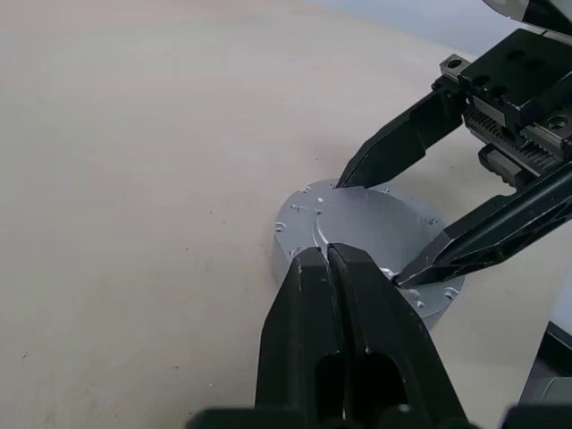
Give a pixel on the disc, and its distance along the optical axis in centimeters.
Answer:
(357, 219), 17.4 centimeters

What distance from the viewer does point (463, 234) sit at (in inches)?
4.97

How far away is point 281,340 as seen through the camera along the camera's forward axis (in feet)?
0.208

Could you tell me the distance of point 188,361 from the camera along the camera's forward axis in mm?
138

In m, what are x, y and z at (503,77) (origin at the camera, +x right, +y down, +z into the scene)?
(0.088, -0.057, 0.142)

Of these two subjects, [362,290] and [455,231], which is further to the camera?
[455,231]

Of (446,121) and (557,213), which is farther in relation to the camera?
(446,121)

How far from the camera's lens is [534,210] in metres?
0.119

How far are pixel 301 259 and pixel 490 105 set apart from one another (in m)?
0.120

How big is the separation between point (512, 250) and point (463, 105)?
79 mm

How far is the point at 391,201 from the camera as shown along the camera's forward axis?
0.609ft

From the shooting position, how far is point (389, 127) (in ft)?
0.586

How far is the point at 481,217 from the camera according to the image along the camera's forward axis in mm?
126

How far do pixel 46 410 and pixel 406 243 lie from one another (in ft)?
0.508

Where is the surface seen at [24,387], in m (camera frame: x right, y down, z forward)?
(-0.092, 0.059, 0.122)

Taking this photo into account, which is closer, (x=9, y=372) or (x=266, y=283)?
(x=9, y=372)

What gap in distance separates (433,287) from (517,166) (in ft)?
0.209

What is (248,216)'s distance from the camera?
7.91 inches
